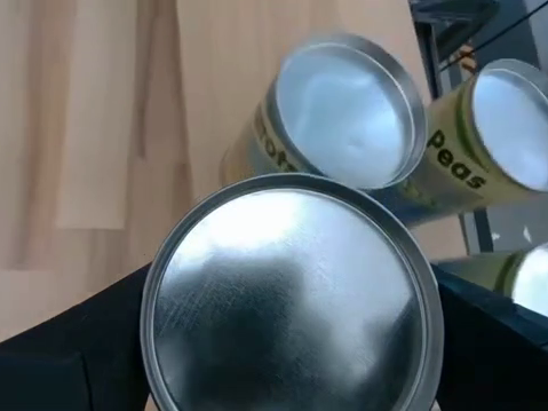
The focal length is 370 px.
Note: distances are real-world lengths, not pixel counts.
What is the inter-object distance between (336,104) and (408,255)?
7.8cm

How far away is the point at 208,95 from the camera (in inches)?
9.39

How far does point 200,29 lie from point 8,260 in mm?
192

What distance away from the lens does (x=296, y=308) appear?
0.282 ft

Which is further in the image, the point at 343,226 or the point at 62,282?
the point at 62,282

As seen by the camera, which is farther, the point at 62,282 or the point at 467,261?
the point at 62,282

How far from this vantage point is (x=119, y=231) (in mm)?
241

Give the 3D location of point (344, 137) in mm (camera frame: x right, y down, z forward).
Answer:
(28, -27, 148)

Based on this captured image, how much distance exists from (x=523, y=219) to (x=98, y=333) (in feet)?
6.219

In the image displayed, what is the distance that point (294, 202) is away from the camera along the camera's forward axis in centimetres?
9.3

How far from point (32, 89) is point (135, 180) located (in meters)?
0.093

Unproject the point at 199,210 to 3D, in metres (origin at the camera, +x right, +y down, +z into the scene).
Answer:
(-0.018, 0.001, 0.087)

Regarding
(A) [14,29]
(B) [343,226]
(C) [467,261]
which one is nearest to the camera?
(B) [343,226]

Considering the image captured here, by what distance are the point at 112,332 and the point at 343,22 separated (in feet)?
0.963

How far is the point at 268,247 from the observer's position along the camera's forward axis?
8.8cm

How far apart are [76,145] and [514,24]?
229.4 cm

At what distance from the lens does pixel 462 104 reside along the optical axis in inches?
7.04

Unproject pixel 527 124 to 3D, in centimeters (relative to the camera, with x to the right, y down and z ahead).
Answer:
(12.5, -4.0, 18.8)

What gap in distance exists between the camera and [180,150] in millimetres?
269

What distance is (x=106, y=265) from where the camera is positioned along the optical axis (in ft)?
0.765

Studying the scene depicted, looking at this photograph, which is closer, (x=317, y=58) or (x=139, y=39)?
(x=317, y=58)

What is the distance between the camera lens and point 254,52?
258mm

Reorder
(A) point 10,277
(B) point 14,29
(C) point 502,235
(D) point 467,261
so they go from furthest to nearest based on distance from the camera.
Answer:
(C) point 502,235 > (B) point 14,29 > (A) point 10,277 > (D) point 467,261
